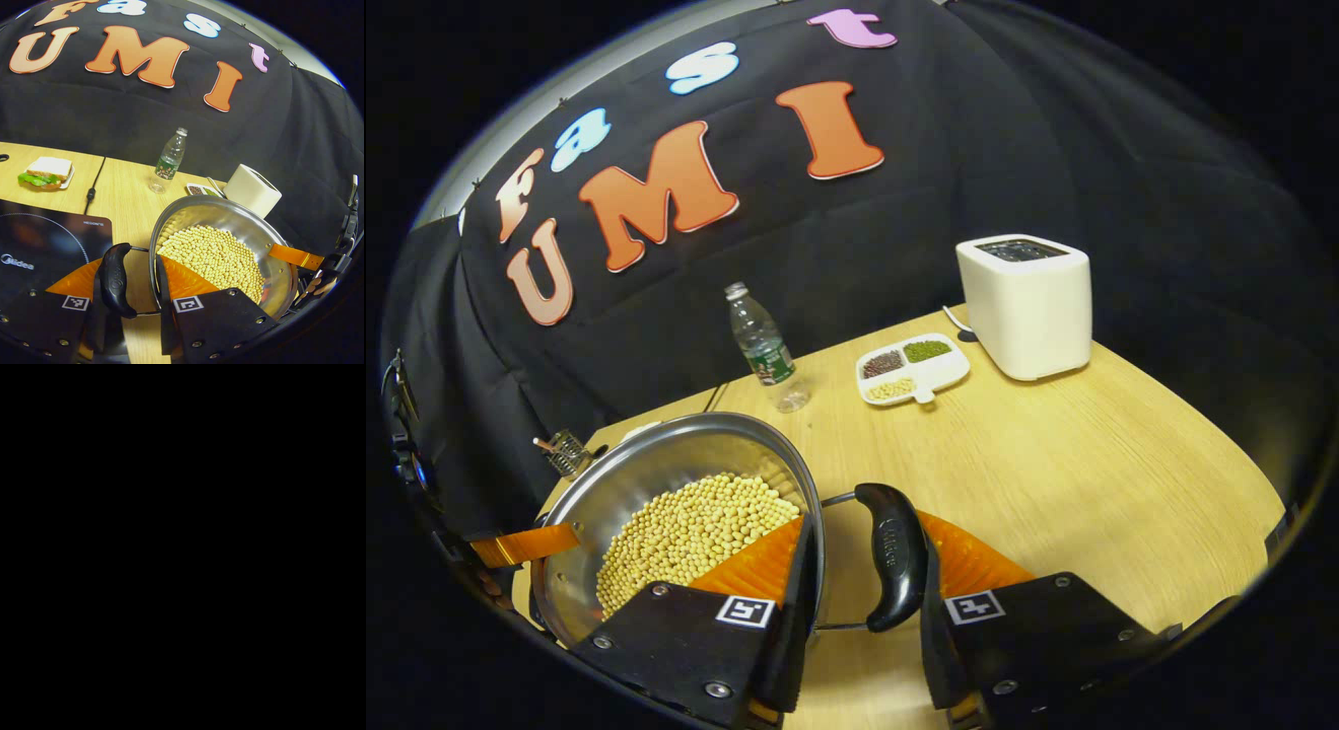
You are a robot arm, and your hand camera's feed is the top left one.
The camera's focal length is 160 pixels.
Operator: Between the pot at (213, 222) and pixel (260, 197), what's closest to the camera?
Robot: The pot at (213, 222).
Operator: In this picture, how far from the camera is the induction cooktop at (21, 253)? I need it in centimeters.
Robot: About 10.7cm.
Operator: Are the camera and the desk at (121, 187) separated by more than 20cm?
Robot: Yep.
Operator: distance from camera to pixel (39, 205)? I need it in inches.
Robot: About 9.3in.
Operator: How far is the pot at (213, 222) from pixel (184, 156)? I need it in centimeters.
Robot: About 54.0cm.
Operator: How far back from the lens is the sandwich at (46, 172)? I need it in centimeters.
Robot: About 27.9cm.
